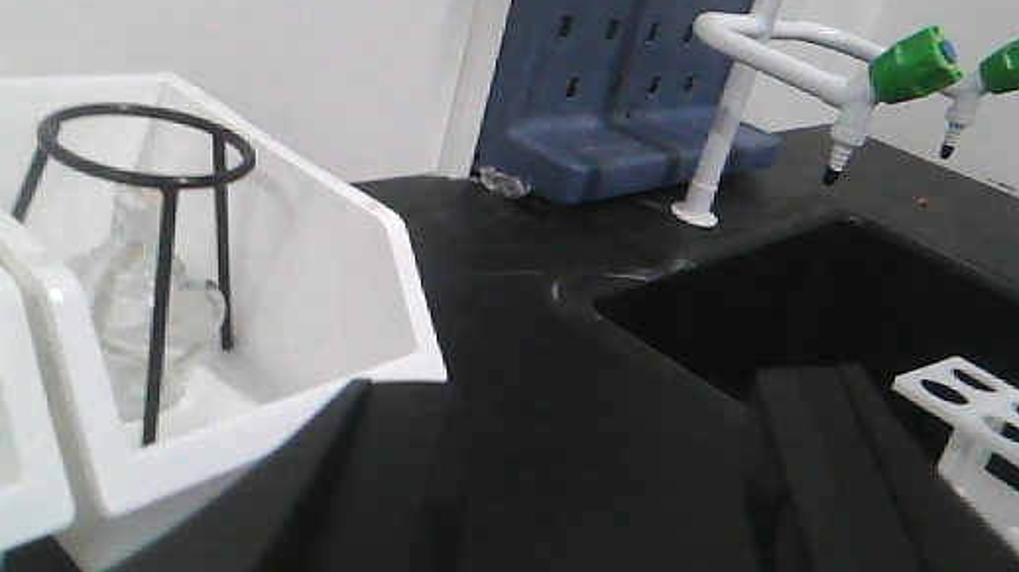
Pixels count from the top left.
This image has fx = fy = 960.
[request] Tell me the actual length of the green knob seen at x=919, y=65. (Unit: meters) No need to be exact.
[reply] About 0.06 meters.
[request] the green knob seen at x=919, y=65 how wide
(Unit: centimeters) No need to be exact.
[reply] About 4 centimeters.
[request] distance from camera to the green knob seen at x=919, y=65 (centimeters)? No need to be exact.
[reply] About 63 centimeters.
